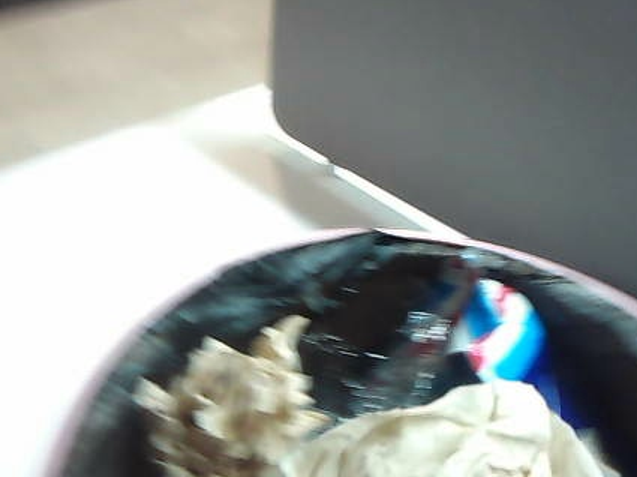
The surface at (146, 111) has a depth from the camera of 237 cm.
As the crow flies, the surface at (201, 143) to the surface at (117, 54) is 202 cm.
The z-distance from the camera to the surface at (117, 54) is 269 cm.
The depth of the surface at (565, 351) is 27 cm.
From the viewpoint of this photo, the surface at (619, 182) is 57 cm away.
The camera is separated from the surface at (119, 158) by 81 cm.
